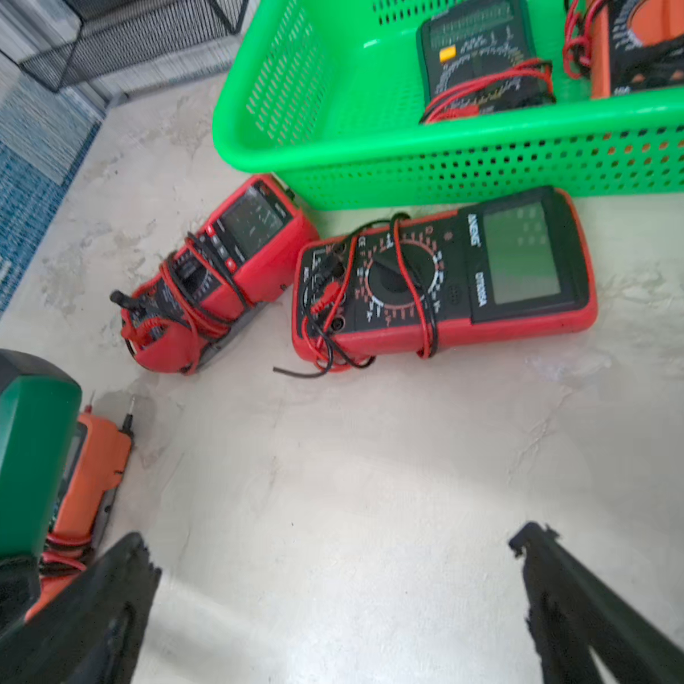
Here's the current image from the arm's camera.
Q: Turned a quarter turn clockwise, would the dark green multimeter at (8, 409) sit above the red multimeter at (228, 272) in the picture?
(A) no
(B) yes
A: B
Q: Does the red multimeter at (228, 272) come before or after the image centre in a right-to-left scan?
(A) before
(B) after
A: B
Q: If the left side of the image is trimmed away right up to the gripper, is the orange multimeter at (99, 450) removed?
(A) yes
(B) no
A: A
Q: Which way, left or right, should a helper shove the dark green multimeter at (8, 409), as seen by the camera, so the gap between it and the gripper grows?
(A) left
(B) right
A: A
